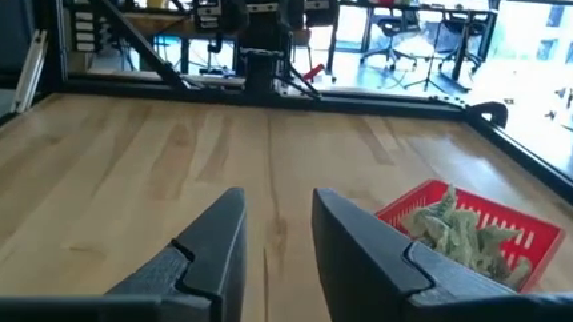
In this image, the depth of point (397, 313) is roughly 2.7 in.
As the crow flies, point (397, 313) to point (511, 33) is 201.8 in.
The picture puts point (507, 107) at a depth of 30.4 in.
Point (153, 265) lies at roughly 2.6 in from the camera.
